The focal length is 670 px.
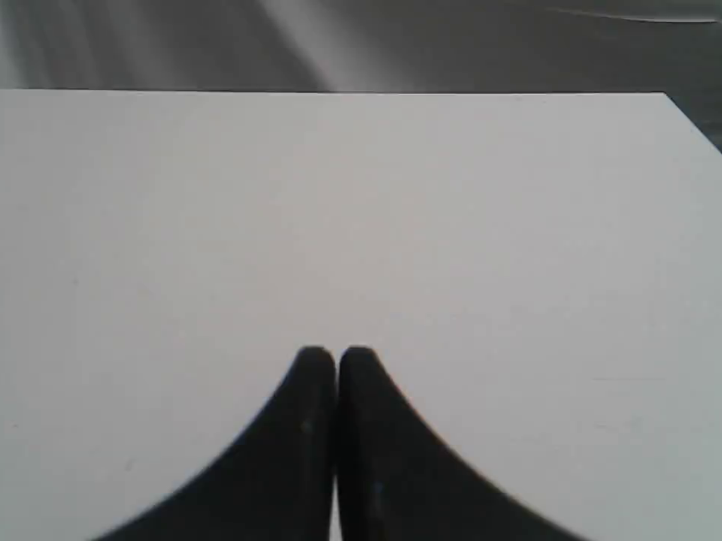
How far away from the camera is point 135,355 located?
1.194 ft

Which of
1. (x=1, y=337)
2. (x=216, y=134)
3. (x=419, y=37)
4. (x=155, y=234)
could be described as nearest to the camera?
(x=1, y=337)

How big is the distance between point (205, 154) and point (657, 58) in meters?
0.661

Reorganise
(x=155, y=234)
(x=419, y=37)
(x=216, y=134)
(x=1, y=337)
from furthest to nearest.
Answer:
1. (x=419, y=37)
2. (x=216, y=134)
3. (x=155, y=234)
4. (x=1, y=337)

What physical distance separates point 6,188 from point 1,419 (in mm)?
236

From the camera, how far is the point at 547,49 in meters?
0.907

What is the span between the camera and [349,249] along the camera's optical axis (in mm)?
462

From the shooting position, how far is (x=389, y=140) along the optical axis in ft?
1.982

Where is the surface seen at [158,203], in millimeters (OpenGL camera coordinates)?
(-150, 50, -491)

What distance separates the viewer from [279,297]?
412 mm

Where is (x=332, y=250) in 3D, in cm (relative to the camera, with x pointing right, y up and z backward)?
(-2.0, 1.4, -45.8)

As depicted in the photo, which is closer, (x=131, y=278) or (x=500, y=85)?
(x=131, y=278)

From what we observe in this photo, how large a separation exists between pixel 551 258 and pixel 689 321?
0.092 m

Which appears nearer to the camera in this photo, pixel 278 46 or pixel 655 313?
pixel 655 313

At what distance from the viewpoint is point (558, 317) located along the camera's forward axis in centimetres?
41.8

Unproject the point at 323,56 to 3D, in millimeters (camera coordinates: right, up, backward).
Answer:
(-51, 294, -919)

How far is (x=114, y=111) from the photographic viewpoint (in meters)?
0.618

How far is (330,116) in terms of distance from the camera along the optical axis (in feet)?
2.094

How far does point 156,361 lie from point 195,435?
5.7cm

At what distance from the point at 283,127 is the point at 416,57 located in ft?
1.211

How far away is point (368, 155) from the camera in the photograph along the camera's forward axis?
577mm

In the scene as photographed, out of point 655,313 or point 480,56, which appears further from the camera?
point 480,56

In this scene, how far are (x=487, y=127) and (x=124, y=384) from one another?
0.430 metres
